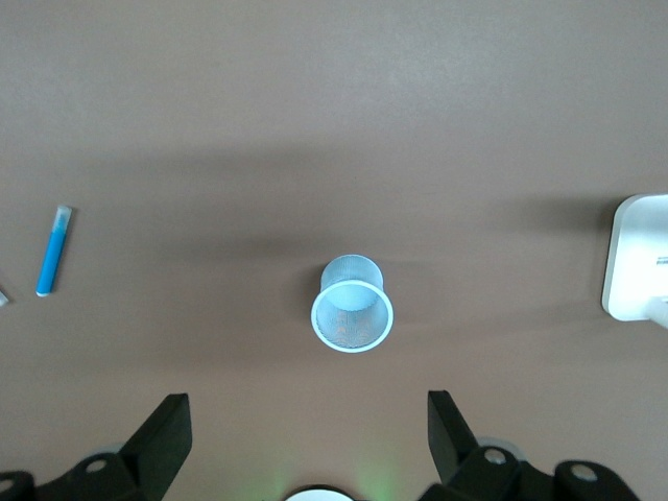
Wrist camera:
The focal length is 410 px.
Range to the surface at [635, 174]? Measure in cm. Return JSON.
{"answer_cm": 48.3}

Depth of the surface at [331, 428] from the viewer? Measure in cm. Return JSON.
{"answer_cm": 61.9}

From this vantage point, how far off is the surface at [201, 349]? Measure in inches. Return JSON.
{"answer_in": 22.6}

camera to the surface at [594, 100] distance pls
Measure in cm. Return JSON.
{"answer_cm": 45.6}

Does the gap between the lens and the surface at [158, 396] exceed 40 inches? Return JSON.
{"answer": false}

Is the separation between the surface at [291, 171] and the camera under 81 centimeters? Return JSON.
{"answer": true}

